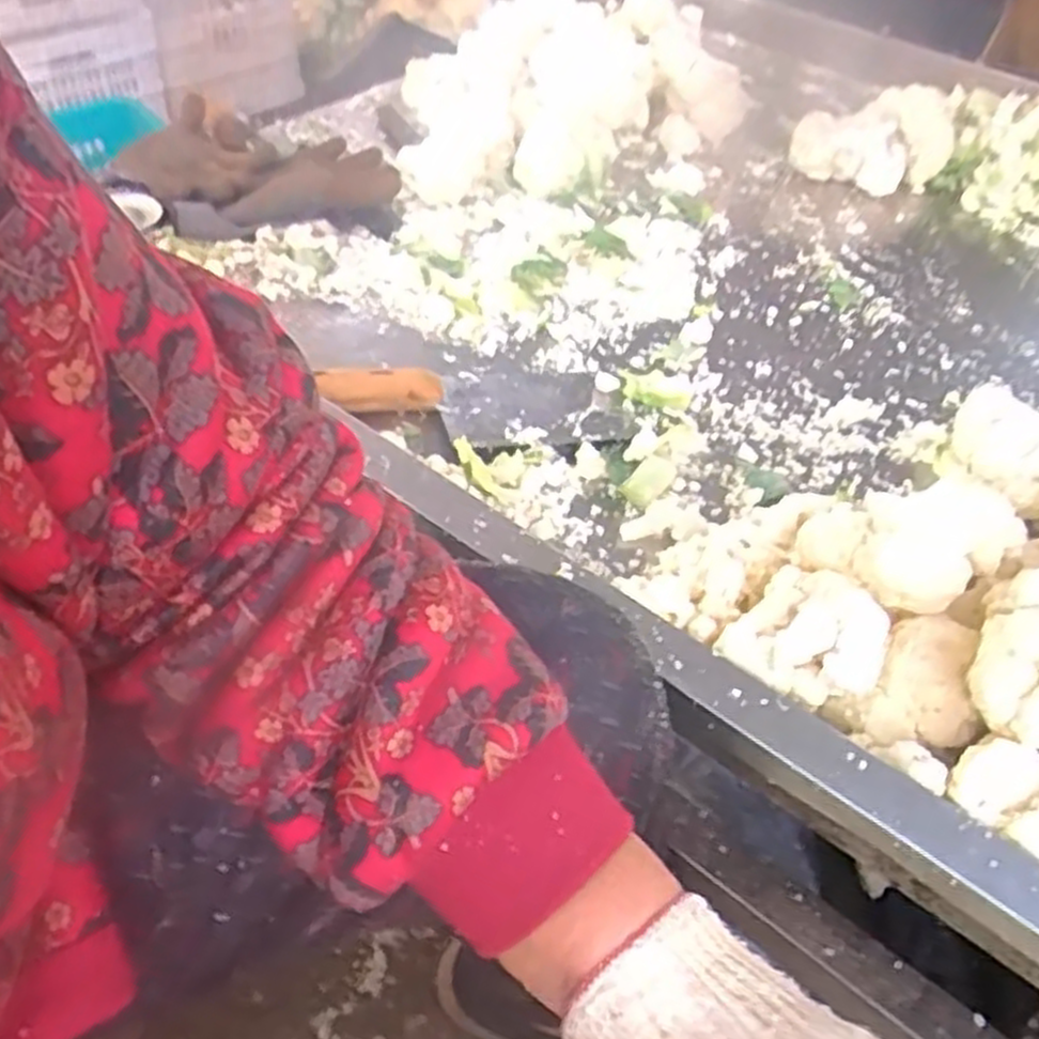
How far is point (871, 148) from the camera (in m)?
0.937
